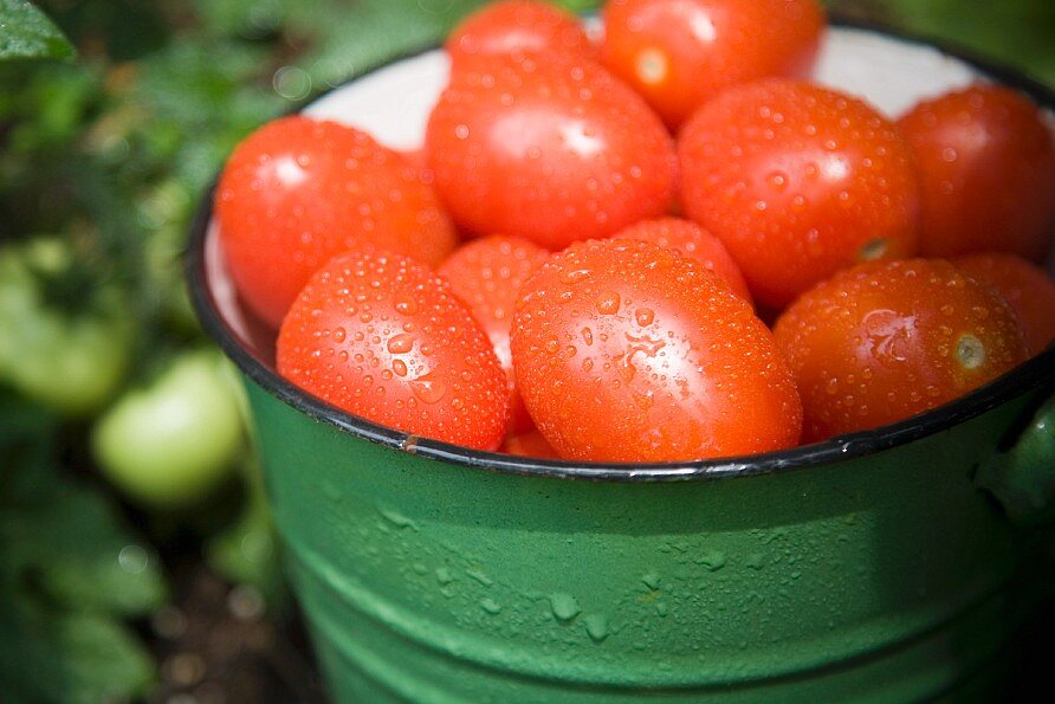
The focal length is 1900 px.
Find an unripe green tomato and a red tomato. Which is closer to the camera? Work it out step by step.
Unripe green tomato: at (43, 327), depth ≈ 60.6 cm
Red tomato: at (648, 360), depth ≈ 37.9 cm
Depths: 37.9 < 60.6
Closer to the camera: red tomato
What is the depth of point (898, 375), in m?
0.388
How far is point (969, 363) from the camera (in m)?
0.385
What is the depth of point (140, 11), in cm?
60.6
